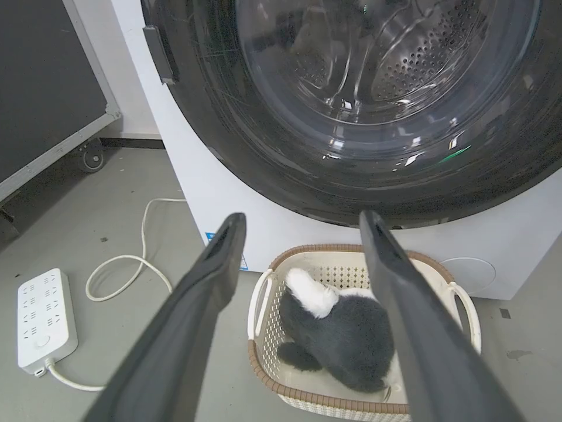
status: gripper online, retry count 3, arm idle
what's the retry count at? The retry count is 3.
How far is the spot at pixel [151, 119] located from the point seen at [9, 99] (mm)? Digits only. 408
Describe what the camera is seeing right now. Two dark gripper fingers point toward a cream basket holding a dark grey and white plush item, in front of a white front-loading washer, with a white power strip on the floor to the left.
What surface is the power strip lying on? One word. Floor
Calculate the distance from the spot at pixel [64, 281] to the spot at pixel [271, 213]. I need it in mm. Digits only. 563
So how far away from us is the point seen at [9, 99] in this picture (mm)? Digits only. 804
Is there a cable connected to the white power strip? Yes, a white one.
